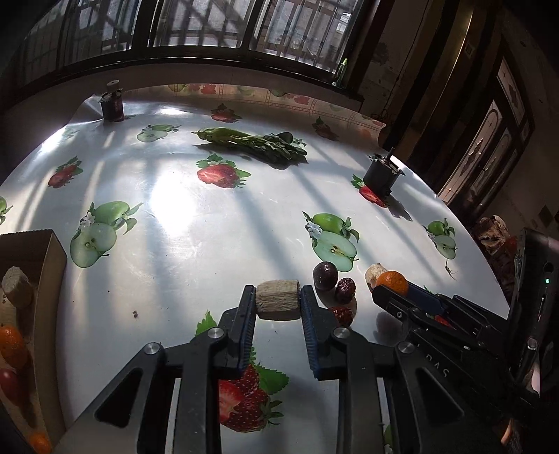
What's the distance from my viewpoint to the point at (421, 193) in cm? Answer in a sentence. It's about 40.7 cm away.
What's the distance from my viewpoint to the point at (303, 163) in cm? Answer in a sentence. It's about 36.3 cm away.
What's the distance from my viewpoint to the point at (153, 233) in cm? Answer in a sentence. It's about 18.5 cm away.
What's the distance from my viewpoint to the point at (312, 73) in cm? Answer in a sentence. It's about 100.8 cm away.
What's the distance from my viewpoint to the point at (144, 131) in cm? Answer in a sentence. It's about 31.9 cm away.
What's the distance from my viewpoint to the point at (248, 305) in cm? Answer in a sentence. It's about 10.0 cm away.
